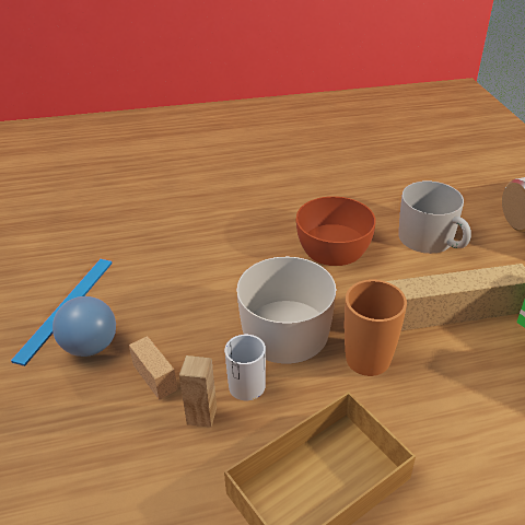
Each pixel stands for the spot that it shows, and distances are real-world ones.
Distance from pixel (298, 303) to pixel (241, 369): 16 cm
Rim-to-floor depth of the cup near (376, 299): 9 cm
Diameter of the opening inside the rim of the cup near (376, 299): 6 cm
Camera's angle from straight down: 50 degrees
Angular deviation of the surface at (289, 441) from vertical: 0 degrees
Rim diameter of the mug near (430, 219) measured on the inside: 8 cm
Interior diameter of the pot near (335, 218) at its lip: 10 cm
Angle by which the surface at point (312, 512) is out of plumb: 90 degrees
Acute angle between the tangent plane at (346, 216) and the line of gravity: 15 degrees
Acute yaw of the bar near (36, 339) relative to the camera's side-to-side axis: 70 degrees
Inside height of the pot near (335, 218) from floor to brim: 4 cm
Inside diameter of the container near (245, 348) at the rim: 4 cm
